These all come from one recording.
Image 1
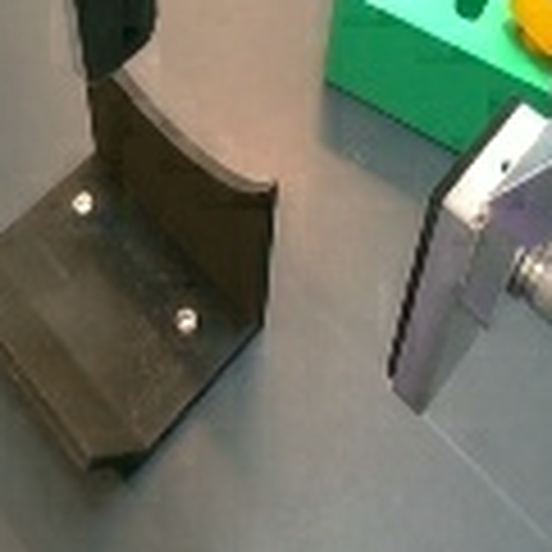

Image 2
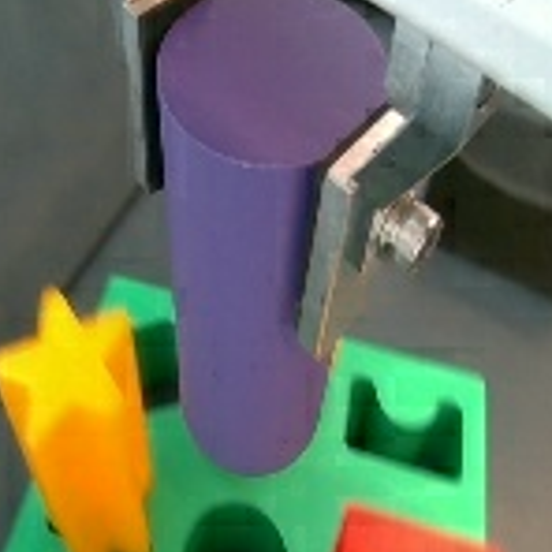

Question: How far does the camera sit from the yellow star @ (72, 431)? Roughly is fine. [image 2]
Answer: 206mm

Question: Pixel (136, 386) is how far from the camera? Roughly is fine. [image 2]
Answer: 242mm

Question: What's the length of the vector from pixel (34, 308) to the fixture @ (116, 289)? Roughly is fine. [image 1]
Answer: 39mm

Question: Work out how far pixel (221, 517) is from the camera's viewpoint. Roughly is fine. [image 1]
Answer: 298mm

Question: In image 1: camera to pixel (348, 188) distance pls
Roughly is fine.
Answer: 390mm

